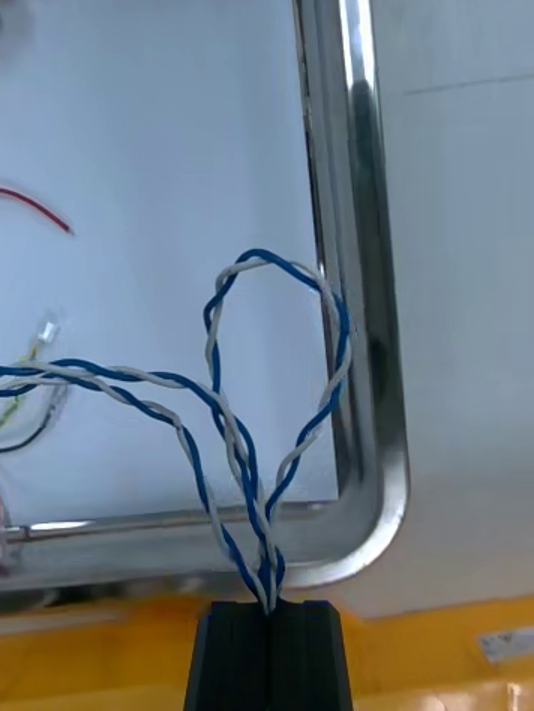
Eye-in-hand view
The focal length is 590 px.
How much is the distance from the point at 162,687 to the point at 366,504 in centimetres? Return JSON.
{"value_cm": 9.7}
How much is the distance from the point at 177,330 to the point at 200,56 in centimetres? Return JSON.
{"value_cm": 10.8}
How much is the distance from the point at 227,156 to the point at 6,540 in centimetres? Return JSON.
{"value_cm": 18.6}
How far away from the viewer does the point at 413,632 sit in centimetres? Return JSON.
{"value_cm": 23.9}
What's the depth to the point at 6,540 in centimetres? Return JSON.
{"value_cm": 25.6}
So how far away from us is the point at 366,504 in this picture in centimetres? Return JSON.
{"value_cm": 23.6}
